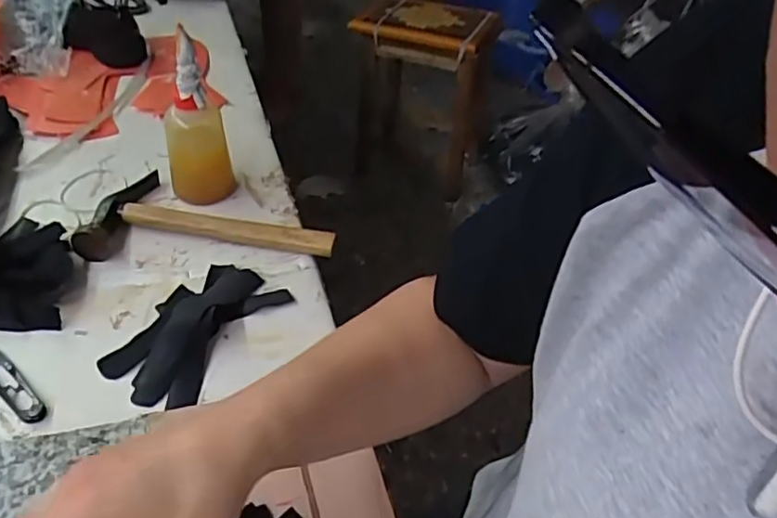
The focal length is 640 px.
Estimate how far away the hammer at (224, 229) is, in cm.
63.4
